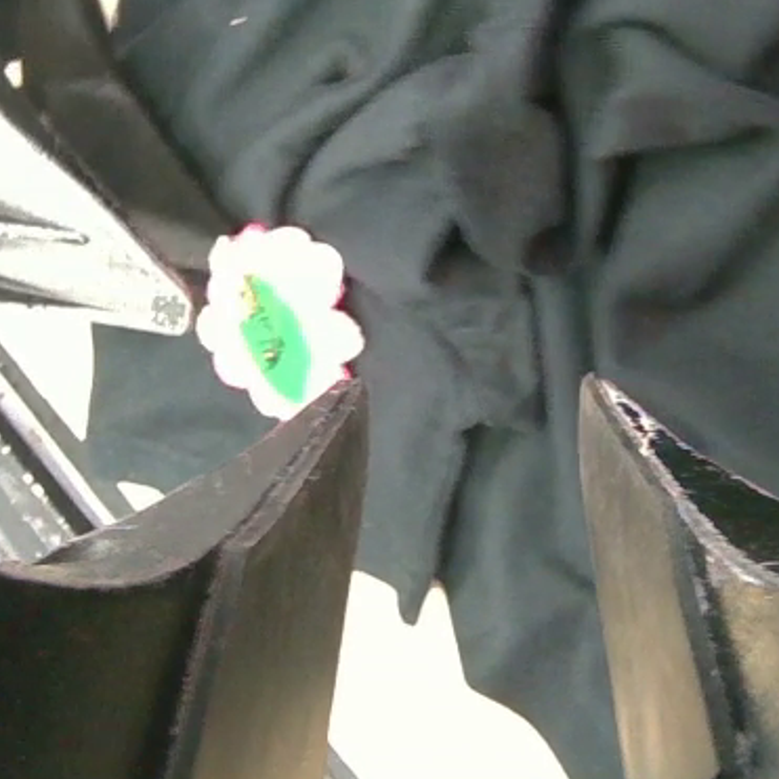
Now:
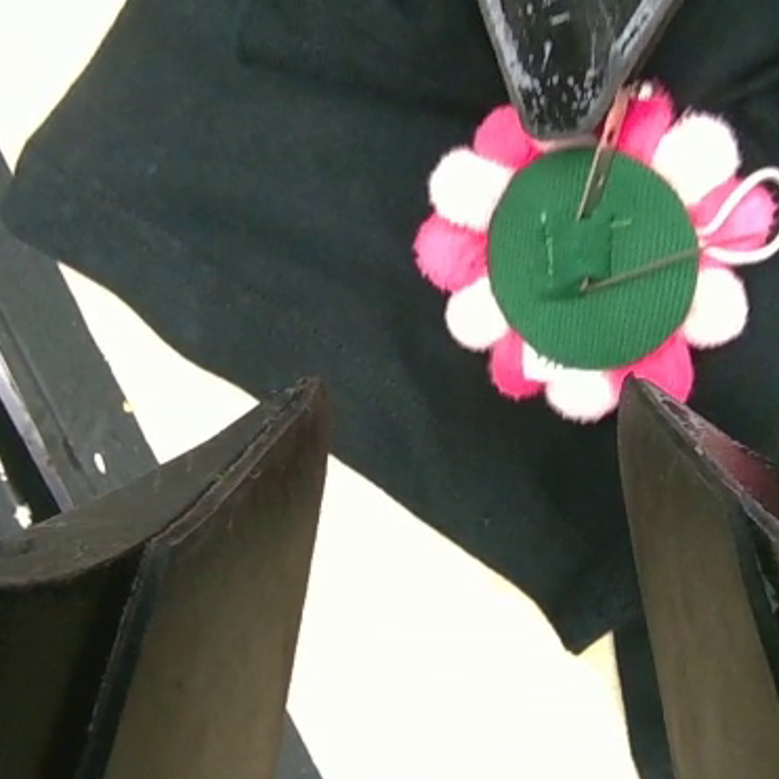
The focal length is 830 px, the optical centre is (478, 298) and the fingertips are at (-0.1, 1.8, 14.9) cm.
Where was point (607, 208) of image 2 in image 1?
[259, 307]
